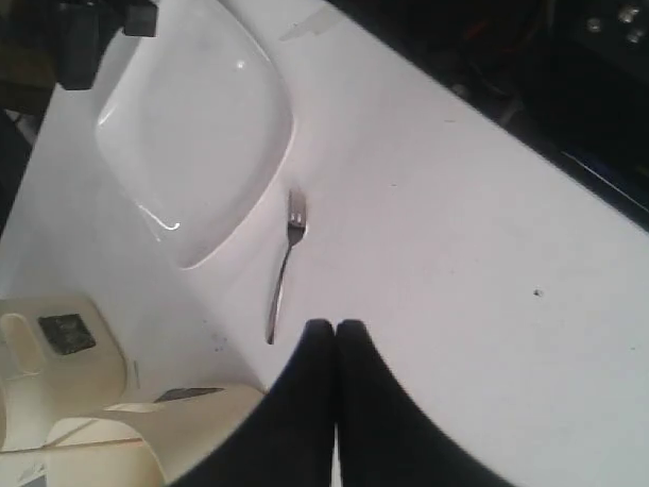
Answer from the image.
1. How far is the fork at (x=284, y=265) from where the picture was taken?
It's 50.1 cm away.
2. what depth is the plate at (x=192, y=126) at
Roughly 56.6 cm.
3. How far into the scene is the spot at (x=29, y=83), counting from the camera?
I'd estimate 174.8 cm.
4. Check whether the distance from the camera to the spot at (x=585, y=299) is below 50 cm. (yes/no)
yes
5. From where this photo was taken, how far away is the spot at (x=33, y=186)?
81.0 cm from the camera.
